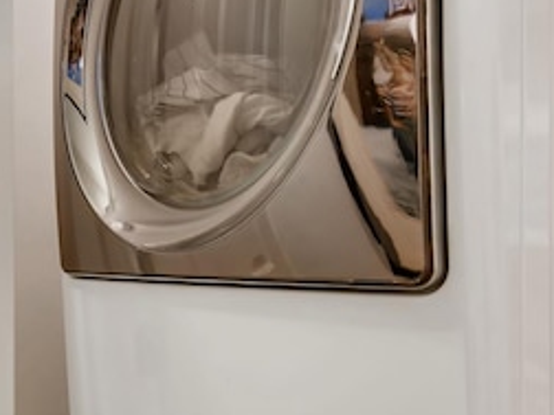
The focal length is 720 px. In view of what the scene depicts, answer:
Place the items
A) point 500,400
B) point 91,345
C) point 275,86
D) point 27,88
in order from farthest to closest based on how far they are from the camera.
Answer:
point 27,88 → point 91,345 → point 275,86 → point 500,400

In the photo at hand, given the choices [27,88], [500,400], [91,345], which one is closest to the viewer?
[500,400]

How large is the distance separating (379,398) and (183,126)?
1.48ft

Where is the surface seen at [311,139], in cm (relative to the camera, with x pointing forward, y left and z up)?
(74, -3, 7)

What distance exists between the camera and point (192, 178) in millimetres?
947

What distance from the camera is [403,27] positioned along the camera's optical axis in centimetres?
67

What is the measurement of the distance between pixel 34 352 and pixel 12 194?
35 centimetres

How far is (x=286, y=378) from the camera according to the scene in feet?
2.56

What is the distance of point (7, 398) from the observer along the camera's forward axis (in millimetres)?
1285

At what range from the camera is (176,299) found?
91 cm

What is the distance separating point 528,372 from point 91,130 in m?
0.68

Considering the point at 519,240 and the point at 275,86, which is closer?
the point at 519,240

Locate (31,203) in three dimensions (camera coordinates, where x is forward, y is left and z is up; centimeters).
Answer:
(147, 52, 1)

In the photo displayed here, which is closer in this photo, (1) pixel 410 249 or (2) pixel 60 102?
(1) pixel 410 249

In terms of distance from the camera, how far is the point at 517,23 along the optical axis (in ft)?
2.21

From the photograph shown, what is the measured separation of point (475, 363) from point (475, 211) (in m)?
0.13

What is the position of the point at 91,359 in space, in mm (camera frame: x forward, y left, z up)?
(1062, 285, -233)

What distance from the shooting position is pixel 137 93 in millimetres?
1033

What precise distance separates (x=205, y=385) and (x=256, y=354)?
10cm

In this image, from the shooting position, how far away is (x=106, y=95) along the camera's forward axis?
1060 millimetres

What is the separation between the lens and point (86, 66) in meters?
1.07

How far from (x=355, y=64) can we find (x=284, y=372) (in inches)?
12.7
